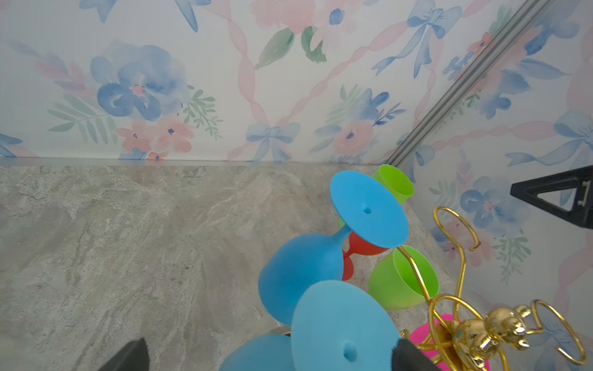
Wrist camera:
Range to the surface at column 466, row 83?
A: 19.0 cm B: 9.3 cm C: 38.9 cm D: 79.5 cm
D

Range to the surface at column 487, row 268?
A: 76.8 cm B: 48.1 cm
A

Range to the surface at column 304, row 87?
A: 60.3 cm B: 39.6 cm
A

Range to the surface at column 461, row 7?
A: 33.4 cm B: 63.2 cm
B

